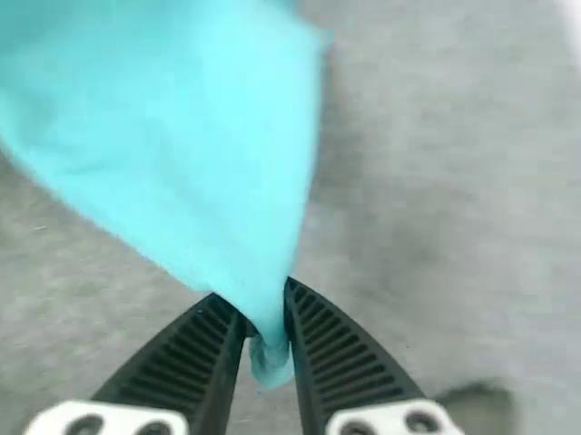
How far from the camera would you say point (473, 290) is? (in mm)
354

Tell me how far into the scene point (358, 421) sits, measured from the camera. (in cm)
7.5

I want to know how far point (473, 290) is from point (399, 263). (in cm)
7.9

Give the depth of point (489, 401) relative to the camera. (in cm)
34.5

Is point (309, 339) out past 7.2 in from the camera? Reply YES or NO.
NO.

